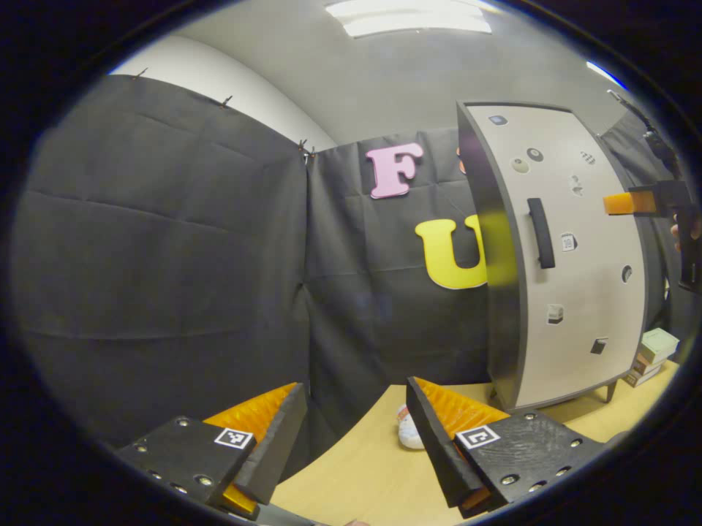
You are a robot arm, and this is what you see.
**which is deeper the small white container @ column 407, row 433 or pixel column 356, row 109**
Pixel column 356, row 109

**How far from the camera would you say pixel column 356, row 319 is?**
0.998 metres

**Determine the distance from the small white container @ column 407, row 433 to pixel column 394, row 200.**
1.036 metres

**Is pixel column 329, row 367 or pixel column 292, row 106 the nearer one?**
Pixel column 329, row 367

**Could you estimate how far pixel column 297, row 124 is from the camera?**
2.012 metres

**distance camera pixel column 394, row 200**
1.055 metres

**Find the real distance, not the image one, between pixel column 329, row 367 and pixel column 246, row 281.**
0.586 metres

